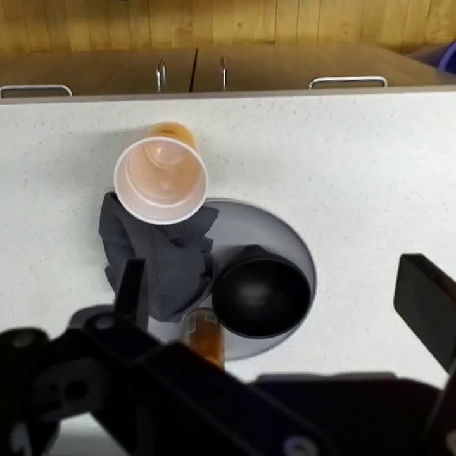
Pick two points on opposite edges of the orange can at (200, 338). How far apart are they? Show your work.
Actual span: about 5.0 cm
Opposite edges: (185, 338), (223, 338)
Apparent span = 223 - 185 = 38 px
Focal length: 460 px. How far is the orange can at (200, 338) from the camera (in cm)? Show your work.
Distance from the camera = focal length * actual span / apparent span = 460 * 5.0 / 38 = 60.5 cm
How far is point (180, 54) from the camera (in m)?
1.159
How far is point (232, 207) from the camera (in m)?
0.581
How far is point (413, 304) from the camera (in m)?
0.149
